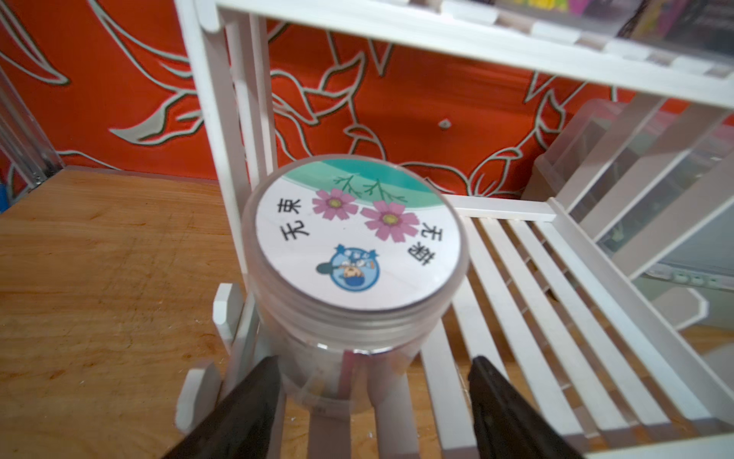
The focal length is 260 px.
| the spot at (383,198) depth from viewpoint | 10.9 cm. |
| the white shelf seen at (535,298) depth from viewpoint | 19.8 cm. |
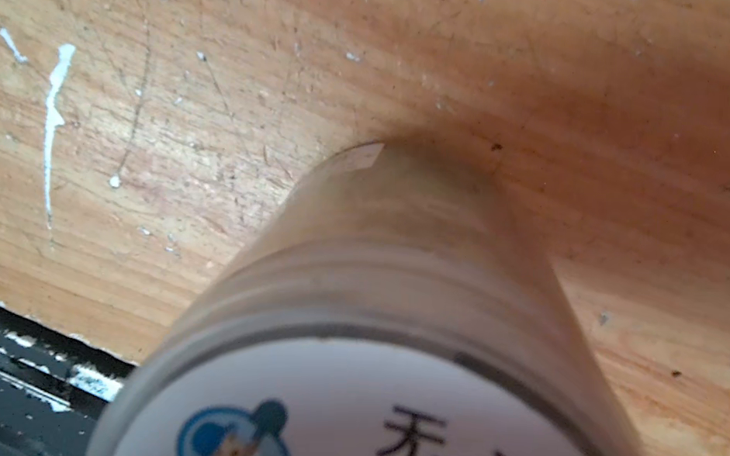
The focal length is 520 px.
| the spot at (358,376) depth from viewpoint | 6.1 cm. |
| the spot at (604,81) depth from viewpoint | 12.9 cm. |
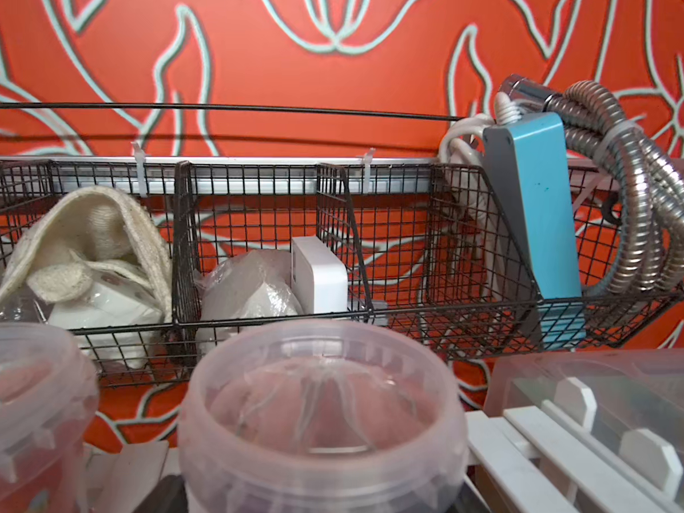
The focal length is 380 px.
| the spot at (207,500) depth from viewpoint | 7.0 cm. |
| the spot at (664,82) depth from viewpoint | 45.6 cm. |
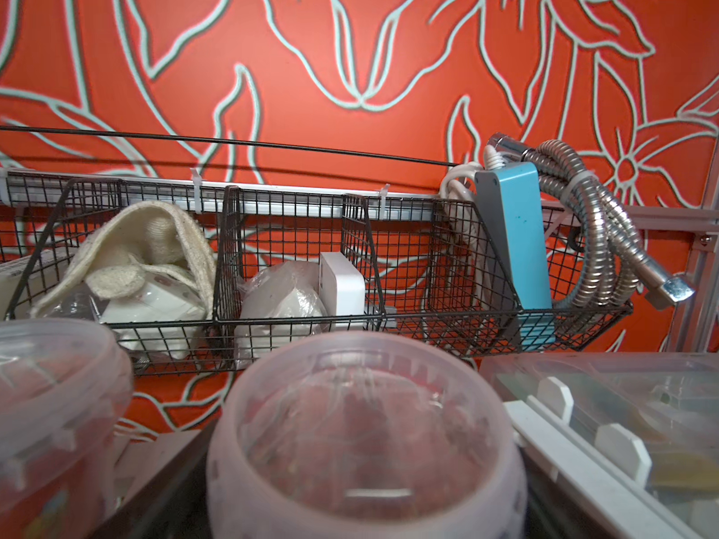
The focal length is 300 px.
| the spot at (314,186) depth from viewpoint | 34.9 cm. |
| the spot at (97,399) depth from viewpoint | 7.3 cm. |
